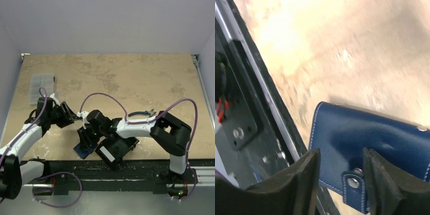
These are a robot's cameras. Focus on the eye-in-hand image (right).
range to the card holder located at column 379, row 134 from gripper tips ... 3.4 centimeters
